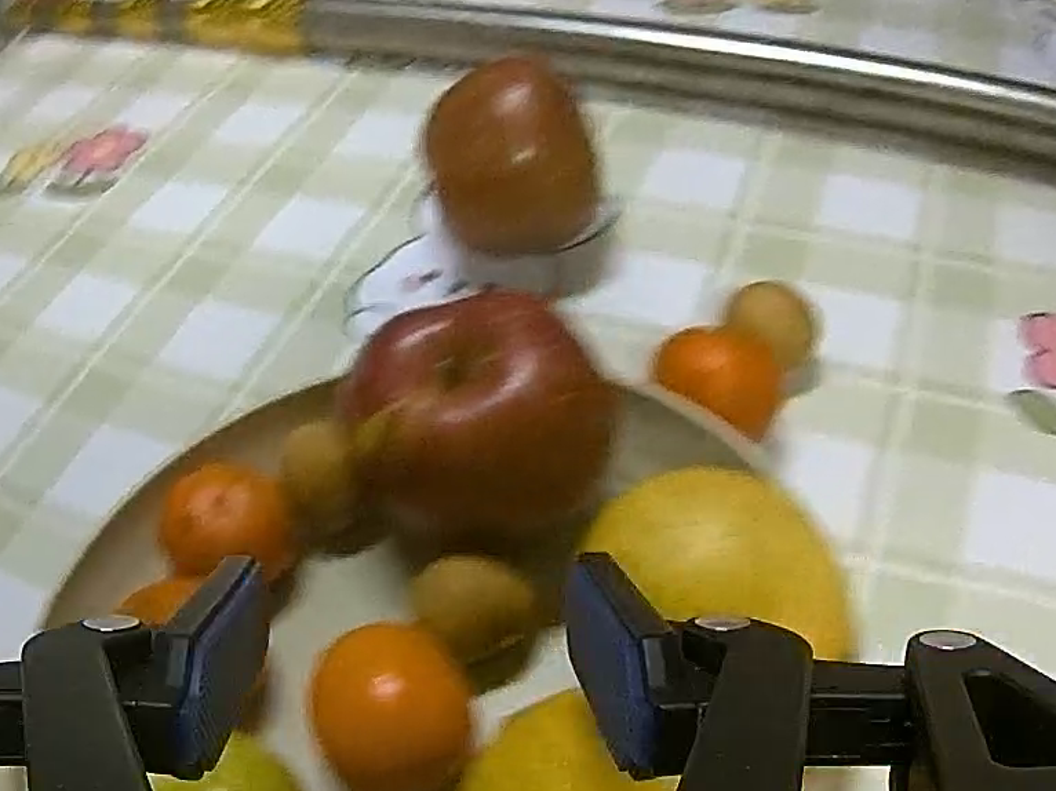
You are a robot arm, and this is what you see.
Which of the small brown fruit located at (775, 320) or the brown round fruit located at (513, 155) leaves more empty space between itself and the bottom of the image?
the brown round fruit
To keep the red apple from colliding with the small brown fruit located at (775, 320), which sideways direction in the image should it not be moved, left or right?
right
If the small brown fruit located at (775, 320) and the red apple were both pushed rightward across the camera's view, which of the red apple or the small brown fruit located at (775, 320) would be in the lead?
the small brown fruit
